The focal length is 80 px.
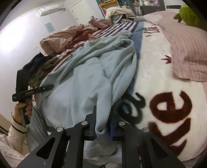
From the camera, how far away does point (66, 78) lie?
24.5 cm

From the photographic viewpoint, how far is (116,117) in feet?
0.299

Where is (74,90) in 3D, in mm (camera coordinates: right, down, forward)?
(-60, 7, 170)

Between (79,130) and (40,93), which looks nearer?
(79,130)

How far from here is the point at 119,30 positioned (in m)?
0.534

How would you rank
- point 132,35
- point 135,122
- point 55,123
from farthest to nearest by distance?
point 132,35 → point 55,123 → point 135,122

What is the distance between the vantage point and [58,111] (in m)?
0.174

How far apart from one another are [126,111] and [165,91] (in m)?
0.077

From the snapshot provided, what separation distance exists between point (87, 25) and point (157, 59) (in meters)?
1.221

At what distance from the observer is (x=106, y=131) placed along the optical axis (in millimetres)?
86

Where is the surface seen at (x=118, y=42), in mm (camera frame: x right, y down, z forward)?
(57, -149, 229)

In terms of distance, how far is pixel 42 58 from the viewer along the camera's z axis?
386mm

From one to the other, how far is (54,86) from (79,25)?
3.552ft

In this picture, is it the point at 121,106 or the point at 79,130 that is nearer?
the point at 79,130

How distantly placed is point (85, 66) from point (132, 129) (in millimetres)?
204

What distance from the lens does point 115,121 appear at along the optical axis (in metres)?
0.085

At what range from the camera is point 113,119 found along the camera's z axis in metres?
0.088
